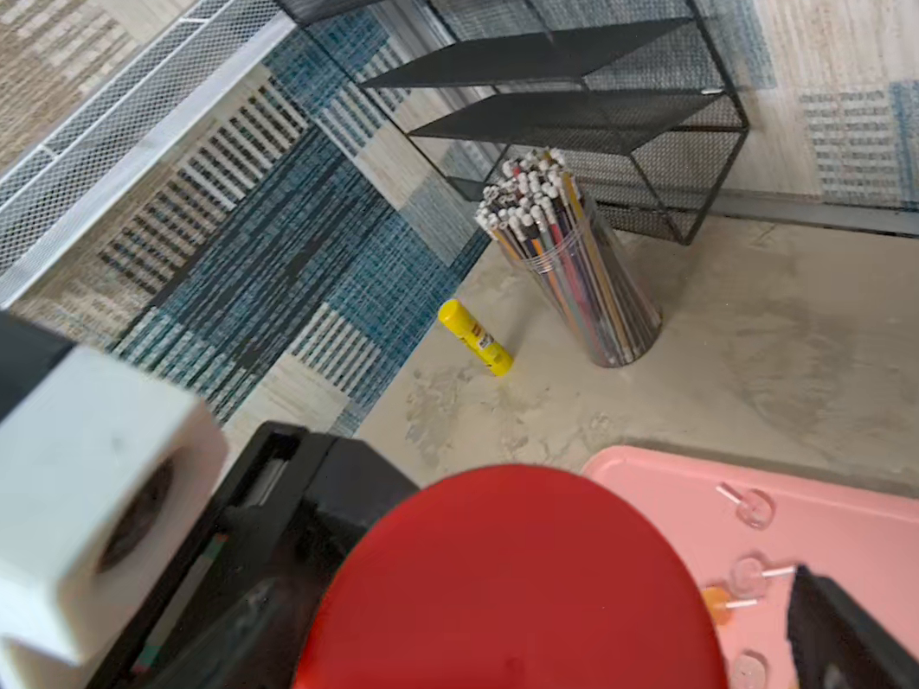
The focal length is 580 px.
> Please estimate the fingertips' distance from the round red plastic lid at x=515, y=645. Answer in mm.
13 millimeters.
